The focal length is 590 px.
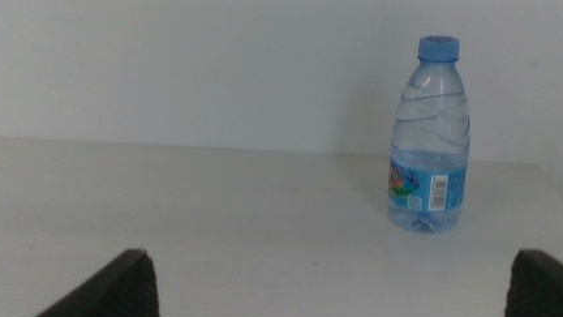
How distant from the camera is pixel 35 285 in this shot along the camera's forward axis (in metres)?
0.444

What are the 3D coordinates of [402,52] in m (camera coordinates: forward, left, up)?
(0.611, -0.127, 0.111)

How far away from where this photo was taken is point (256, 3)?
0.607 meters

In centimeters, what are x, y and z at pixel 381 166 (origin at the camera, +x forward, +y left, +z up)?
(64.2, -10.9, -0.9)

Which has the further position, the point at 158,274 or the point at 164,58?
the point at 164,58

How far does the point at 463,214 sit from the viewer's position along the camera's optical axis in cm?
54.2

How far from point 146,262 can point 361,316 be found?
32.1 cm

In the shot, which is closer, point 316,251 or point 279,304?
point 279,304

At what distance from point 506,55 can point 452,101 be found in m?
0.176

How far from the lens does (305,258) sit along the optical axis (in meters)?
0.477

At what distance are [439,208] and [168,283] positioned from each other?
227mm

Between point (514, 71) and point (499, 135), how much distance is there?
0.239 feet

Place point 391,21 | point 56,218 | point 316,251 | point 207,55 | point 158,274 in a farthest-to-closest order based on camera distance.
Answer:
point 207,55 → point 391,21 → point 56,218 → point 316,251 → point 158,274

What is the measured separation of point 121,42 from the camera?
2.118 ft

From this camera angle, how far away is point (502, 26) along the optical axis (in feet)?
1.922

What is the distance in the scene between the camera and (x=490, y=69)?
1.989ft

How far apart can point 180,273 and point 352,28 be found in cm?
30.7

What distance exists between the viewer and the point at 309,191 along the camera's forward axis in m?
0.586

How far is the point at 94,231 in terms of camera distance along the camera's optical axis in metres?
0.512

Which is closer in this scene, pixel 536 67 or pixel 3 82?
pixel 536 67

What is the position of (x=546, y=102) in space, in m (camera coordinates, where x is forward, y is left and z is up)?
(0.613, -0.280, 0.059)

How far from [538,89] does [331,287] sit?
33.3cm

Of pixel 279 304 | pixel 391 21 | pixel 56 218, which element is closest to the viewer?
pixel 279 304
